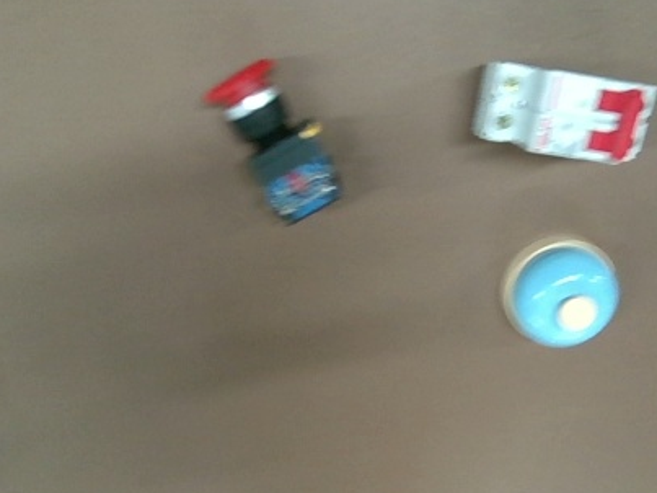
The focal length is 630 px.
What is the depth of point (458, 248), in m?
0.369
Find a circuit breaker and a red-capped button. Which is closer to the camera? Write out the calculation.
Circuit breaker: at (564, 113), depth ~ 27.9 cm
Red-capped button: at (276, 151), depth ~ 31.5 cm
Depths: 27.9 < 31.5
Closer: circuit breaker
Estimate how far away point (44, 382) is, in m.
0.390
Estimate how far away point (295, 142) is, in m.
0.314
